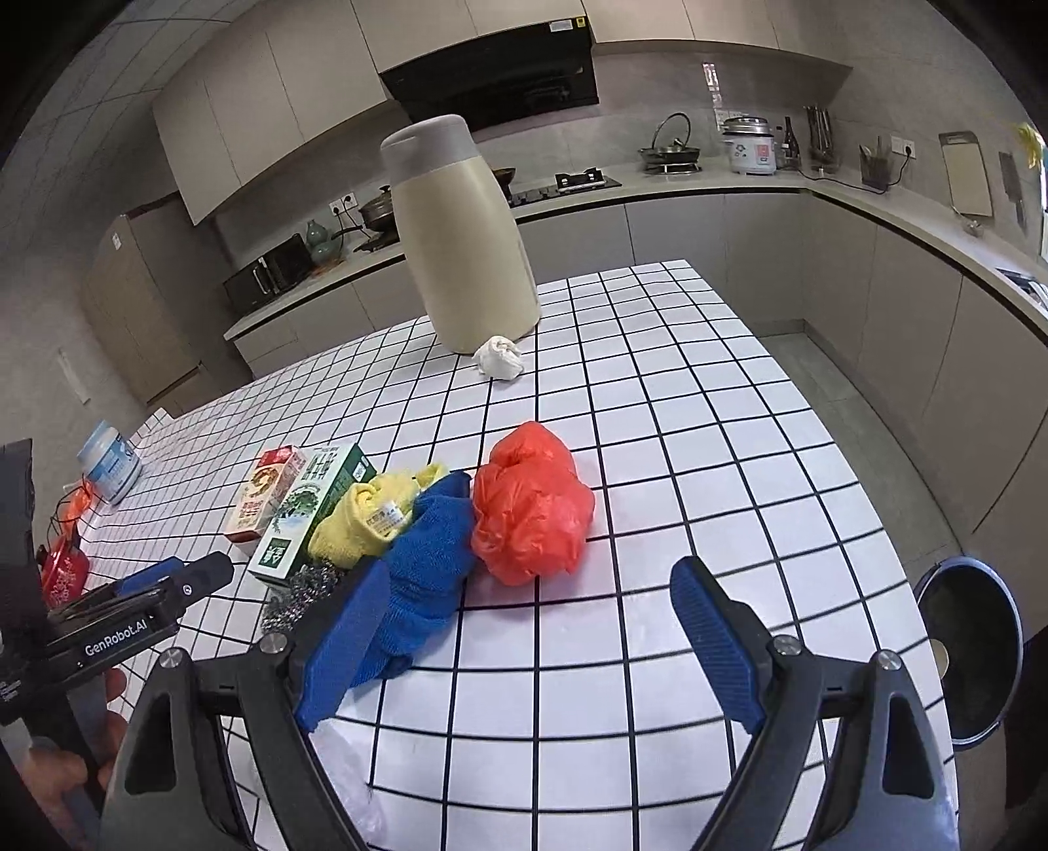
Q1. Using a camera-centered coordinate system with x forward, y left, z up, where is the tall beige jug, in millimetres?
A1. (353, 63, 205)

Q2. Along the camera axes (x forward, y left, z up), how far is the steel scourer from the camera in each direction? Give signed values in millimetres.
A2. (213, 144, -90)

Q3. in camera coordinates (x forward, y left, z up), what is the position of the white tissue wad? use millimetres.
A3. (362, 25, 85)

